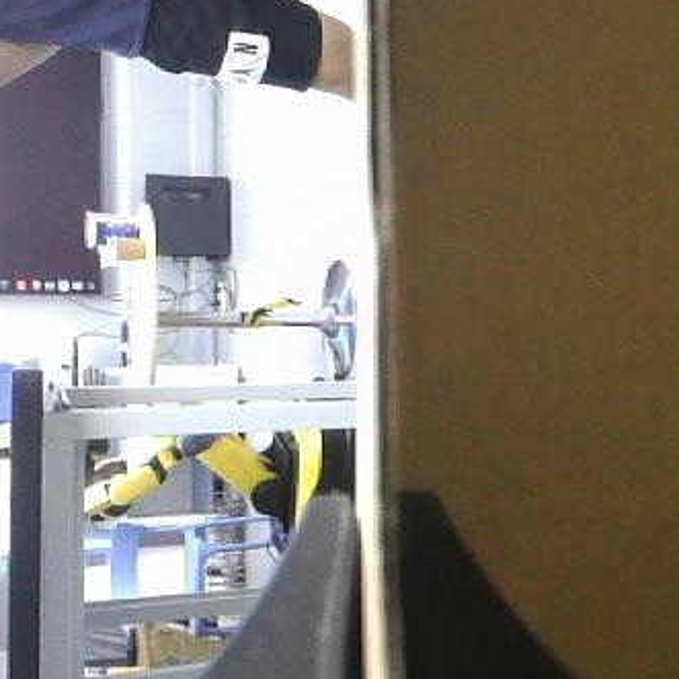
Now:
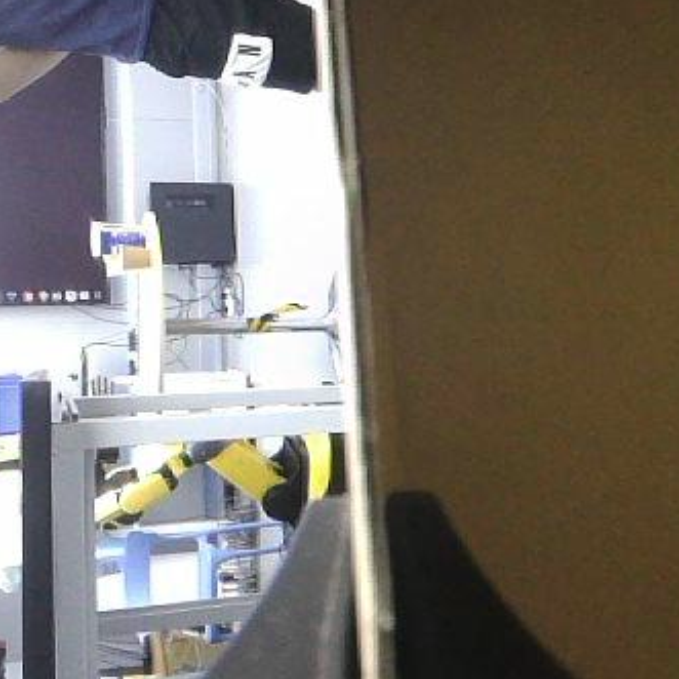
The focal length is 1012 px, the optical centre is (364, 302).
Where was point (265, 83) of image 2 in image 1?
[262, 80]
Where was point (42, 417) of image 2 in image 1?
[33, 406]
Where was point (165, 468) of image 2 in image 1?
[154, 461]
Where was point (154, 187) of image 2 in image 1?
[151, 179]
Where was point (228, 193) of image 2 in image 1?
[225, 187]
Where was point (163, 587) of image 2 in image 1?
[149, 580]
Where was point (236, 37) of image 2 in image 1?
[234, 35]
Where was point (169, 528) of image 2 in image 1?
[157, 520]
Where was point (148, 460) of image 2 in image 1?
[138, 452]
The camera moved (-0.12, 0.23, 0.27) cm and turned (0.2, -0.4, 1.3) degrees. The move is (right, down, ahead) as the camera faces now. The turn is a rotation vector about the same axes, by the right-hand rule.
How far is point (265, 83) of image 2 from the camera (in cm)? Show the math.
Same point in image 1: (262, 80)
Lens distortion: small
Corrected for the turn = (262, 80) rotated by (-0.2, 0.4, -1.3) degrees = (264, 86)
Parallax in y = 86 - 83 = 3 px, too small to triangulate
Estimated depth ≈ 195.9 cm
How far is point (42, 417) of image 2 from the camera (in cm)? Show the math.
Same point in image 1: (33, 406)
Lens distortion: small
Corrected for the turn = (33, 406) rotated by (-0.2, 0.4, -1.3) degrees = (43, 417)
Parallax in x = 43 - 42 = 1 px, too small to triangulate
Estimated depth ≈ 158.9 cm
